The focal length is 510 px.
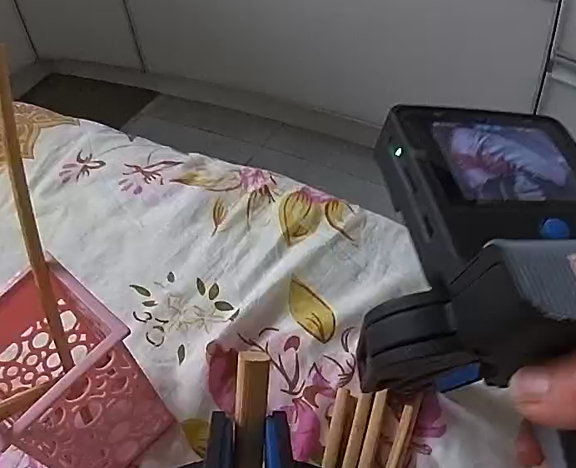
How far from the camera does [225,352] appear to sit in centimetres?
30.4

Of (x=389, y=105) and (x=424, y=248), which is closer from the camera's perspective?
(x=424, y=248)

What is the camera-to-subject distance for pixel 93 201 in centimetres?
41.3

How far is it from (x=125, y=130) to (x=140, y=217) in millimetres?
696

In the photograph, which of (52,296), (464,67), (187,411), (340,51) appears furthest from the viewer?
(340,51)

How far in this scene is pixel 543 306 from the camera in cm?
11.0

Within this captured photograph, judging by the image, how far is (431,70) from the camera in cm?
68.7

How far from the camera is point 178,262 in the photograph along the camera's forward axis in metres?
0.36

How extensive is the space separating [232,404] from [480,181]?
0.628 feet

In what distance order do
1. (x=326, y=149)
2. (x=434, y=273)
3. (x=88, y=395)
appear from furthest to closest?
(x=326, y=149), (x=88, y=395), (x=434, y=273)

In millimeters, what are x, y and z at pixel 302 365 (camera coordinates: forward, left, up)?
(299, -9, -77)

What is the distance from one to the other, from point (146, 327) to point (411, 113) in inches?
8.73

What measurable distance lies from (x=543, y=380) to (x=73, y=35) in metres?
1.16

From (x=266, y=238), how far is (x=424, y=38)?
1.472 ft

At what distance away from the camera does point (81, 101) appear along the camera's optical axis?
1124 millimetres

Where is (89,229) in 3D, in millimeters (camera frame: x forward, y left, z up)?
(392, 159, 6)

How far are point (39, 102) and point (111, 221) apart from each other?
0.94 meters

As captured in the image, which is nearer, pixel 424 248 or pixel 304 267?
pixel 424 248

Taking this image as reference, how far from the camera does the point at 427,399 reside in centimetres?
27.7

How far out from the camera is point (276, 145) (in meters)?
0.94

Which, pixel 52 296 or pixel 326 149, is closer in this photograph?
pixel 52 296

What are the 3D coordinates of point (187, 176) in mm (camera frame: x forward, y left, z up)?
(423, 83, 49)

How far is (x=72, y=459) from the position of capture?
0.22 meters
